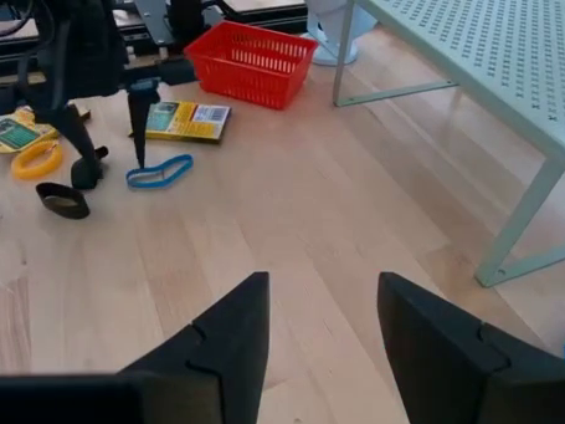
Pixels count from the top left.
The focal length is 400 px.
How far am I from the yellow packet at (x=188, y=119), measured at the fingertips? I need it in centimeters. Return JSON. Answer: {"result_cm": 43.5}
